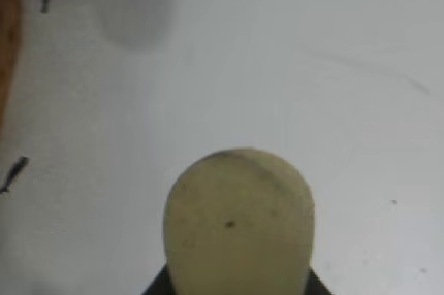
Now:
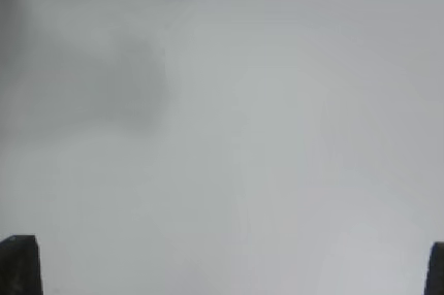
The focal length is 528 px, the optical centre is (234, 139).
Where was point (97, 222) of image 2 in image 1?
out of view
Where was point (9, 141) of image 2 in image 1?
out of view
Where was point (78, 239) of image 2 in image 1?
out of view
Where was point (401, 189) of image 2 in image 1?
out of view
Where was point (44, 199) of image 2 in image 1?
out of view
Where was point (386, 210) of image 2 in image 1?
out of view
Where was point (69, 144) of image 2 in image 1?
out of view
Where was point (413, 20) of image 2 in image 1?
out of view
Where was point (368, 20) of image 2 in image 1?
out of view
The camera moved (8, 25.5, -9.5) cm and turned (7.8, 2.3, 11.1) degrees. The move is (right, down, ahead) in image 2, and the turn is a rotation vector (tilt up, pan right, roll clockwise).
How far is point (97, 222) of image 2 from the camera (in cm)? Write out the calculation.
In image 1: out of view, so can't triangulate
Depth by eye ≈ 39.0 cm
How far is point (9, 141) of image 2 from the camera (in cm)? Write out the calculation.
In image 1: out of view, so can't triangulate
Depth by eye ≈ 39.2 cm
